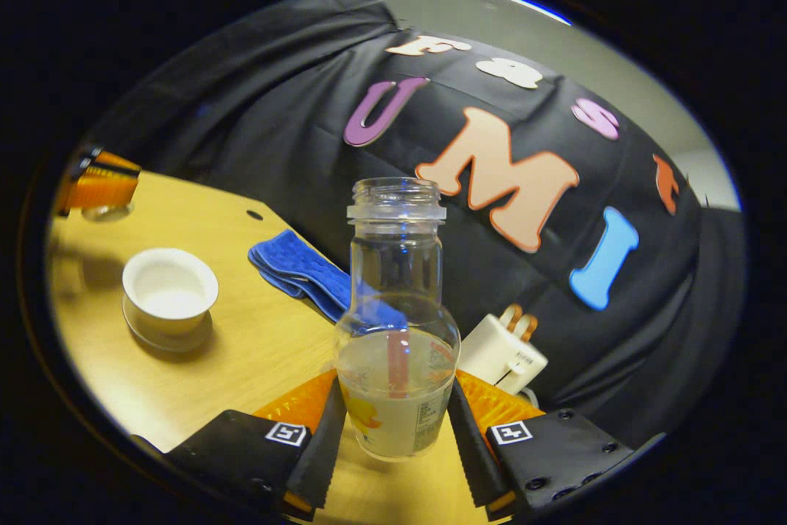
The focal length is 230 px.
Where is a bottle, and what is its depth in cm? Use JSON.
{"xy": [396, 336], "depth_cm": 9.0}
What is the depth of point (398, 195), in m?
0.084
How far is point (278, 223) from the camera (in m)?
0.635
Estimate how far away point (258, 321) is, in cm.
25.2
